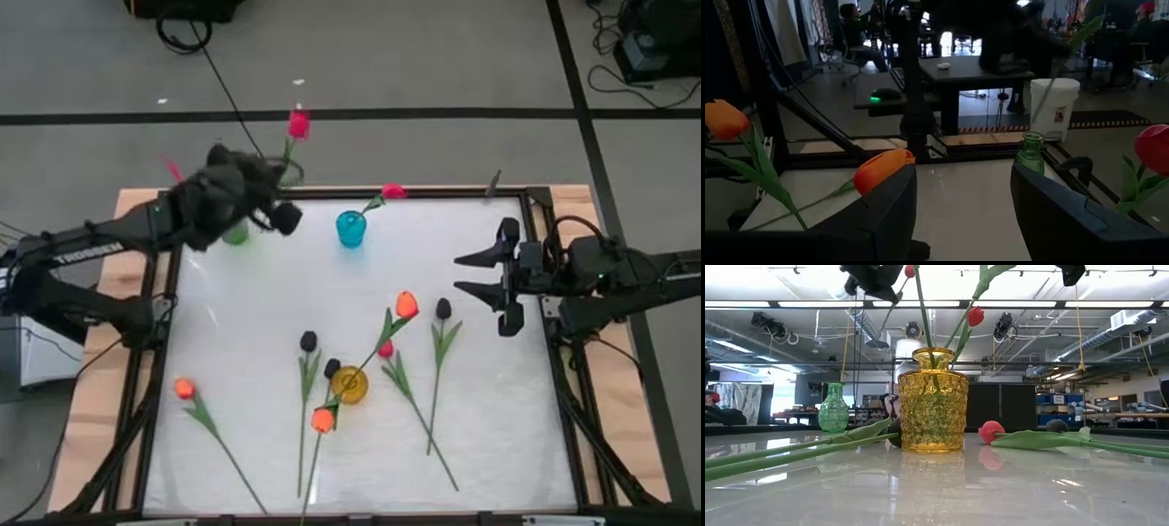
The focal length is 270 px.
* **the red flower seen at <1162, 151> z-depth:** 8.1 inches
* **lateral correction for the red flower seen at <1162, 151>:** right
